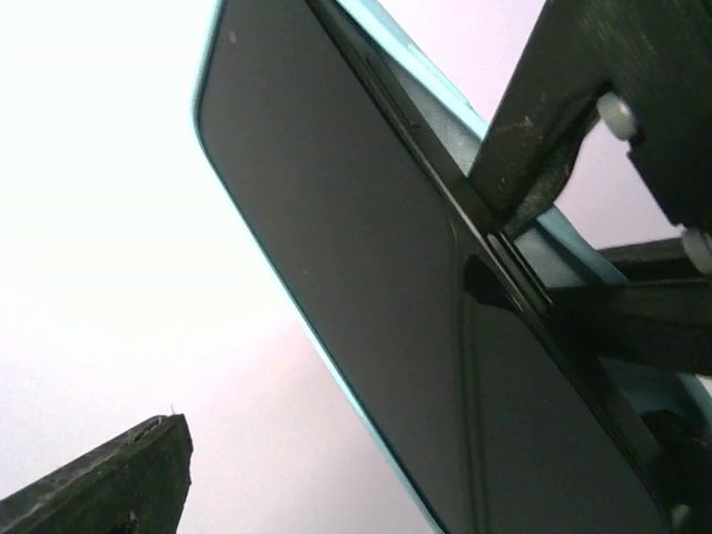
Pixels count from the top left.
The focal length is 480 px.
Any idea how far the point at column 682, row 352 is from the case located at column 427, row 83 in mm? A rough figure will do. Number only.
67

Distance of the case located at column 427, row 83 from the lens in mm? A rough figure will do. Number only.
97

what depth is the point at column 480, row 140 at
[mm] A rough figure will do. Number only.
97

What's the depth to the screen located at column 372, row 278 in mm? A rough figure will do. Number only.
119

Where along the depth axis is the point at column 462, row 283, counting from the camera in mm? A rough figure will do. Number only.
95

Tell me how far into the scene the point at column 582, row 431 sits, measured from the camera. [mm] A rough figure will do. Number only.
82

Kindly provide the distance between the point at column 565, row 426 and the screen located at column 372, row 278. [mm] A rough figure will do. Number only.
55

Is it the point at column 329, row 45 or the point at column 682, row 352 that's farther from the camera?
point at column 329, row 45

